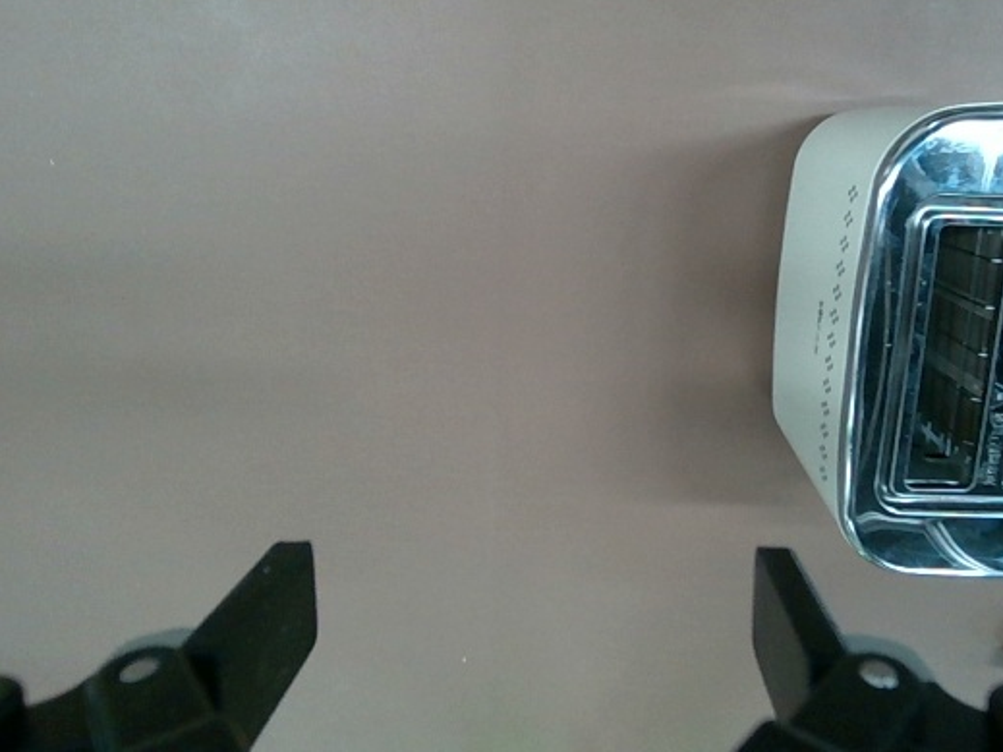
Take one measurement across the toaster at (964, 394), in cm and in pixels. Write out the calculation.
True span ≈ 24.6 cm
Opposite edges: (947, 573), (994, 104)
Apparent span = √((994 − 947)² + (573 − 104)²) = 471 px
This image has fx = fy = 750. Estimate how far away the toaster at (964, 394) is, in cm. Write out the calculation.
Distance = focal length × true span ÷ apparent span = 750 × 24.6 ÷ 471 = 39.2 cm
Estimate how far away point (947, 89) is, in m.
0.515
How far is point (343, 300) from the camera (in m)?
0.549
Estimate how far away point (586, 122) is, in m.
0.521
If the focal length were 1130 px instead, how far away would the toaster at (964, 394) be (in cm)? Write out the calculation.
Distance = focal length × true span ÷ apparent span = 1130 × 24.6 ÷ 471 = 59.0 cm
